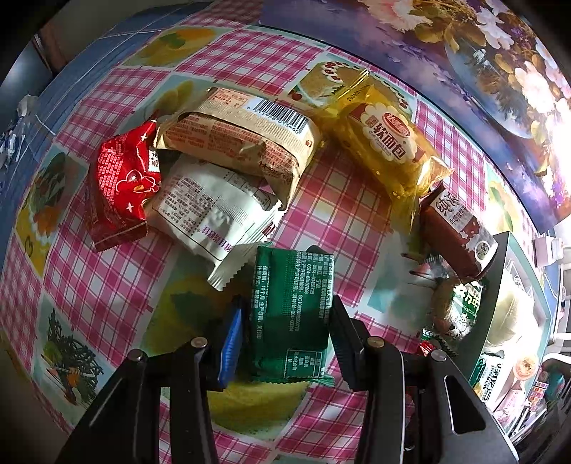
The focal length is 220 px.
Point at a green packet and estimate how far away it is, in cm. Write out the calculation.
Location: (292, 292)
Edge pixels: (250, 316), (328, 316)
Size in the image = 328 - 250 = 78 px
Real size ≈ 3.8 cm
Depth = focal length × real size / size in the image = 220 × 3.8 / 78 = 10.7 cm
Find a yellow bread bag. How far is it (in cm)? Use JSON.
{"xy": [377, 134], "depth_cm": 10.9}
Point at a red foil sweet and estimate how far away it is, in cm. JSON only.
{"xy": [124, 176], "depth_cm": 10.0}
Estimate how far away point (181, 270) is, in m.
0.124
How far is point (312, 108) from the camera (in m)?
0.154
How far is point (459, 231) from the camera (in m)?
0.117
